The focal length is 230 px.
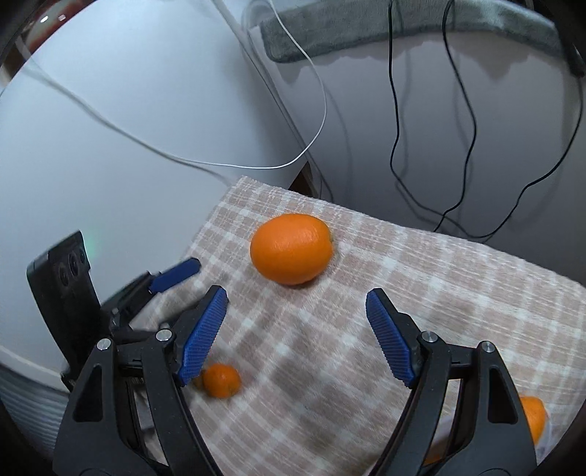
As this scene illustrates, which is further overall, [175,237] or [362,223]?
[175,237]

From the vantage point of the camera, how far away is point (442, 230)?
0.426m

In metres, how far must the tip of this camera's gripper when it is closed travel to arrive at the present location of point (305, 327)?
0.081

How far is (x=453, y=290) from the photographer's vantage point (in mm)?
152

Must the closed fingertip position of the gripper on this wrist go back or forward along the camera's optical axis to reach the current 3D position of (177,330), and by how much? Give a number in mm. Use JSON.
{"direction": "back", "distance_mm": 55}

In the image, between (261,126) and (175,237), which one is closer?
(175,237)

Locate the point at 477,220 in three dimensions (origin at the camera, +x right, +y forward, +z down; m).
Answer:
(0.355, 0.334, -0.022)

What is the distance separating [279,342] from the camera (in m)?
0.193

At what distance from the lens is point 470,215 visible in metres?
0.337

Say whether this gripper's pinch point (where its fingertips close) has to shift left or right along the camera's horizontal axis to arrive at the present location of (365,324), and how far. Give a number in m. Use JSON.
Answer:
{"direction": "right", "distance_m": 0.058}

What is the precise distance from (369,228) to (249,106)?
28.3 centimetres

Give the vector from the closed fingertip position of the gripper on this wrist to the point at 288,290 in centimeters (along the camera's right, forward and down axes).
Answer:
(-0.7, 8.8, 2.1)

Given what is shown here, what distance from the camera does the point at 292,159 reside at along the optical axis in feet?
1.496

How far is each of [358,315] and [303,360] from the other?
6.3 centimetres

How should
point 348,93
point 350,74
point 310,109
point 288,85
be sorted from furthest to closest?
1. point 310,109
2. point 288,85
3. point 348,93
4. point 350,74

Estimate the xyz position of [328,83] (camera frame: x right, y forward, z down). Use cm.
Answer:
(5.2, 28.8, -22.5)

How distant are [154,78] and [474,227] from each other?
59.9 cm

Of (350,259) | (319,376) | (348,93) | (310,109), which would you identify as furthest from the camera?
(310,109)

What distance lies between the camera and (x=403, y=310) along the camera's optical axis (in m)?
0.164

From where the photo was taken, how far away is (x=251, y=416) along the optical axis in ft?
0.527

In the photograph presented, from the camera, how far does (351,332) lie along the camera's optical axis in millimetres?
173

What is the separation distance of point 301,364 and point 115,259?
267 mm

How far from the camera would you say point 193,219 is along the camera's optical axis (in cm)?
32.3

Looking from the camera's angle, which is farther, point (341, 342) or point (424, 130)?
point (424, 130)

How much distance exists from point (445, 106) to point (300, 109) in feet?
0.827

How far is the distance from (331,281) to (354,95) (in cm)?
26.8

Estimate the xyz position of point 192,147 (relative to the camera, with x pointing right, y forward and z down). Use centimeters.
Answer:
(-14.7, 28.5, -12.1)
